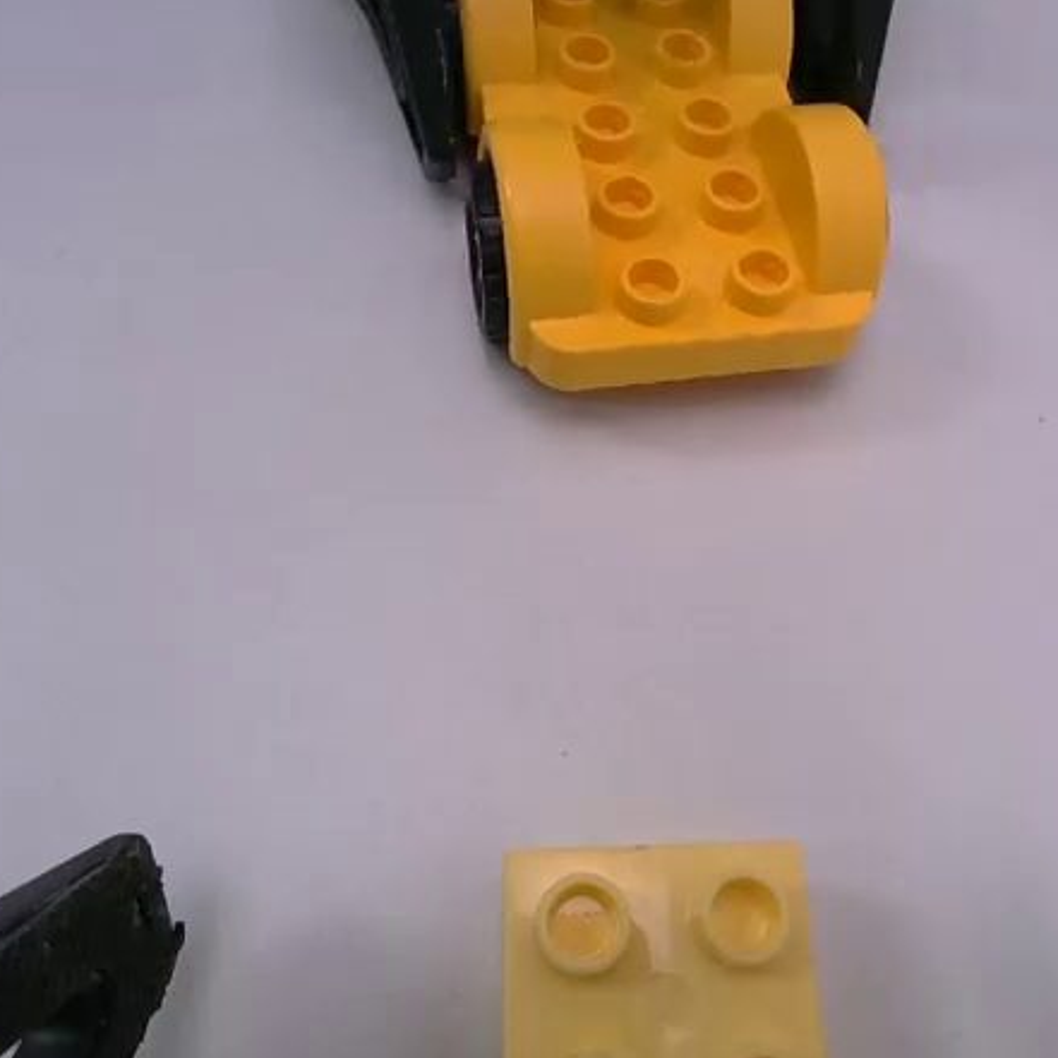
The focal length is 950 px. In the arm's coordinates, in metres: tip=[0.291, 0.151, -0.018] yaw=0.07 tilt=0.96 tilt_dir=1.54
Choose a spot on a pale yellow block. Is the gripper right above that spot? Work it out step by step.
Pale yellow block: pixel (668, 972)
Going straight down, the gripper lands at: (623, 887)
Gap right in the picture ≈ 0.004 m
Gap up in the picture ≈ -0.008 m
Picture right, in the arm's axes = (cos(yaw), sin(yaw)) = (cos(0.07), sin(0.07)) = (0.998, 0.070)
Picture up, in the arm's axes = (-sin(yaw), cos(yaw)) = (-0.070, 0.998)
Move = gap right * picture right + gap up * picture up = 0.004 * (0.998, 0.070) + (-0.008) * (-0.070, 0.998) = (0.005, -0.008) m
Target = tip + move = (0.291, 0.151) + (0.005, -0.008) = (0.296, 0.143) m
Distance to move = sqrt(0.005^2 + (-0.008)^2) = 0.009 m
Lined up (within 0.02 m)? 0.009 < 0.02, so yes
